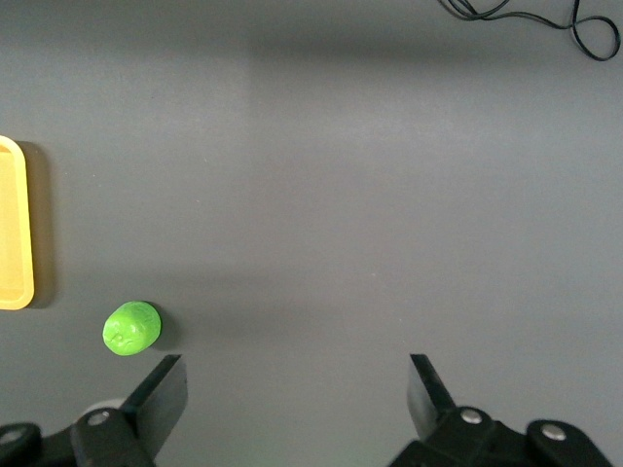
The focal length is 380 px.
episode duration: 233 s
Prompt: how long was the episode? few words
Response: 233 s

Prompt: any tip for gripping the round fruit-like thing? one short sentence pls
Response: Close the jaws gently around its middle so it doesn't roll away or get squashed.

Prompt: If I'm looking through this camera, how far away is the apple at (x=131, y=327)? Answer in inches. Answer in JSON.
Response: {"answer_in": 21.5}

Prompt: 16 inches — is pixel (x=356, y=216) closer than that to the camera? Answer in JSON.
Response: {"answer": false}

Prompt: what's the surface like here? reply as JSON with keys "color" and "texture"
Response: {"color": "grey", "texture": "smooth"}

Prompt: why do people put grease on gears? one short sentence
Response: Grease cuts friction and wear between the teeth as they mesh.

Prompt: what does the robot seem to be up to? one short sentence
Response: It looks like a pick-and-place job, probably moving the green fruit-like object to the yellow dish.

